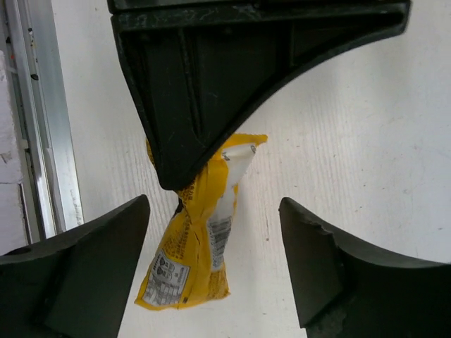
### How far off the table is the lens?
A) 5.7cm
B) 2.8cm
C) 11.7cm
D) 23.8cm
D)

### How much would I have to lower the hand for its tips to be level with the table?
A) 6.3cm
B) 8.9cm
B)

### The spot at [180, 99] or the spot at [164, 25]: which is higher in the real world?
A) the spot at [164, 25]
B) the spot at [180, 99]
A)

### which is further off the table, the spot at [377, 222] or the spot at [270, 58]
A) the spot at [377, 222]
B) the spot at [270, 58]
B)

